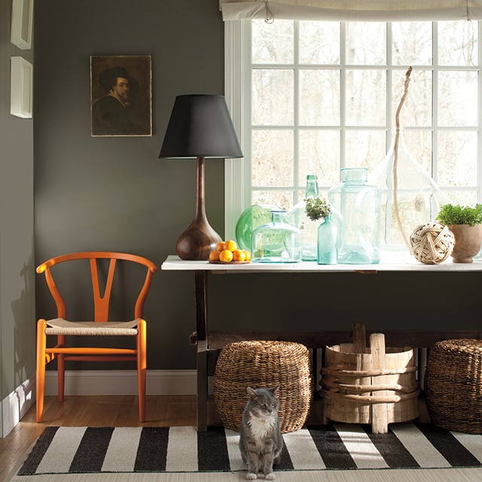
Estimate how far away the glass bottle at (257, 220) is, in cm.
387.1
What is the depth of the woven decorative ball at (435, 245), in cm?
344.5
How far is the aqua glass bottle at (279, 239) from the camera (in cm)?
359.2
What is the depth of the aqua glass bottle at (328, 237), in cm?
347.5
